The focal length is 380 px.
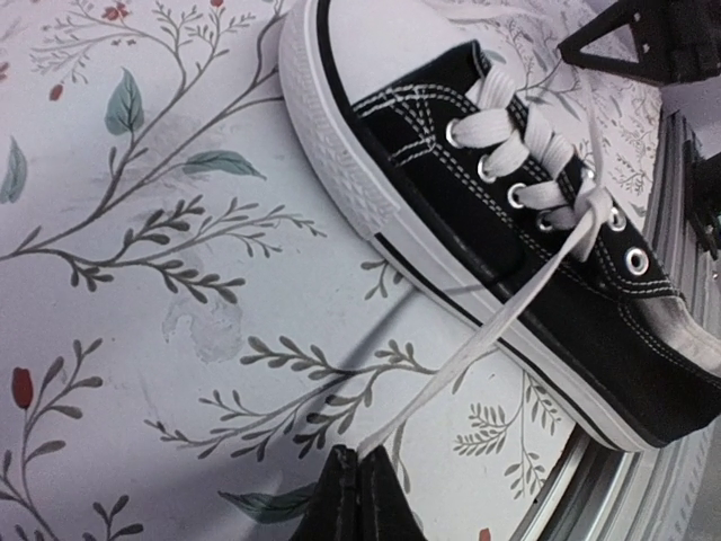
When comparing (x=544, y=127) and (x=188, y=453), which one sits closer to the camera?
(x=188, y=453)

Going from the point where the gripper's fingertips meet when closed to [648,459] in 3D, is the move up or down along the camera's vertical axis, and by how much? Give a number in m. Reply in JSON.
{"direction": "down", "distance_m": 0.057}

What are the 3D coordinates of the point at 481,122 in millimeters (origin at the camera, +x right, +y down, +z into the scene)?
(39, -44, 110)

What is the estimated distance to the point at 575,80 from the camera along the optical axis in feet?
0.814

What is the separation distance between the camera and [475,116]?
0.110 metres

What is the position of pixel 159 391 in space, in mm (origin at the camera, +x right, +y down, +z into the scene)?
(-53, 34, 90)

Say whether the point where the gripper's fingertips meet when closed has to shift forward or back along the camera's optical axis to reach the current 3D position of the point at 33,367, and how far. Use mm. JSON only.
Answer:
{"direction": "back", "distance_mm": 17}

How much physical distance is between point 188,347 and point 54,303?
42 mm

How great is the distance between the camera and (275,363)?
4.11 inches

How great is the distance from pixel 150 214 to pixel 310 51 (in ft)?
0.228

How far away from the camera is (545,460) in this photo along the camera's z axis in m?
0.128

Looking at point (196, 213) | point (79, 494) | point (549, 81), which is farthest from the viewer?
point (549, 81)

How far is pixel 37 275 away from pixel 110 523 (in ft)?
0.235

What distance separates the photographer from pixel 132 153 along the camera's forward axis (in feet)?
0.346

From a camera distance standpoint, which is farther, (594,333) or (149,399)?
(594,333)

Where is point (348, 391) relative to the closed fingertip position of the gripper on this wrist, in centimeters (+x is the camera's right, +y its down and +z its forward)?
(-0.3, -1.4, 1.6)

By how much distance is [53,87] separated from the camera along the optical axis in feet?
0.325

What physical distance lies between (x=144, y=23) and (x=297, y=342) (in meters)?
0.142

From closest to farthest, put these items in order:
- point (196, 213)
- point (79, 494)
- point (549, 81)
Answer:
point (79, 494) < point (196, 213) < point (549, 81)

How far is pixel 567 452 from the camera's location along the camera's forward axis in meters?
0.143

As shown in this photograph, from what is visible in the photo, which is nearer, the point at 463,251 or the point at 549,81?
the point at 463,251

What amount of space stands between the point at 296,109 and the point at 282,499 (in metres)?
0.117

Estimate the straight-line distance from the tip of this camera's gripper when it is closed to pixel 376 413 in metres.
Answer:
0.019

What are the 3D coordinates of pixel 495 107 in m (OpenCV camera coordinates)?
(0.045, -0.052, 0.113)

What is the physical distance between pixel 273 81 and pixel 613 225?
0.437 ft

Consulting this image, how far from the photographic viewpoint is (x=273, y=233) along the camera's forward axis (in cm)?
11.6

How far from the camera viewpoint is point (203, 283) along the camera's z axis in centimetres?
10.3
